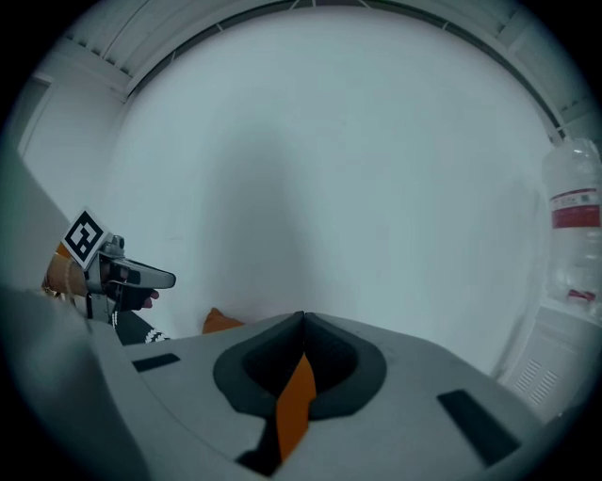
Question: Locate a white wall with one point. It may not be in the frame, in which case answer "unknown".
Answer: column 330, row 168

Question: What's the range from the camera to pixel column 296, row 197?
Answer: Approximately 313 mm.

